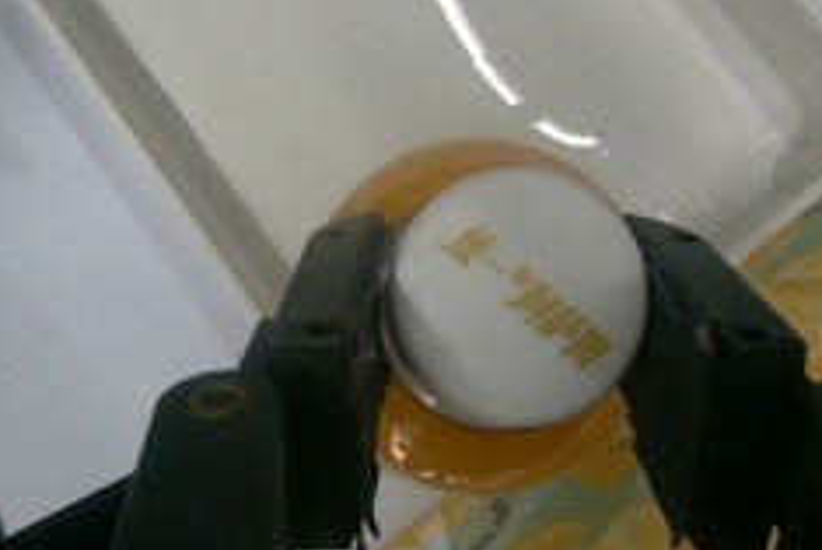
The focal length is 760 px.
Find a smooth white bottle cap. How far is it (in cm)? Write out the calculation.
Pixel: (515, 292)
Edge pixels: (515, 166), (515, 429)
Span in pixels = 429 - 166 = 263 px
Real span ≈ 3.2 cm
Depth = focal length · real span / span in pixels = 760 · 3.2 / 263 = 9.2 cm
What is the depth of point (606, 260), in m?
0.09
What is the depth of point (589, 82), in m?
0.28
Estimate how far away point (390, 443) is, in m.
0.11
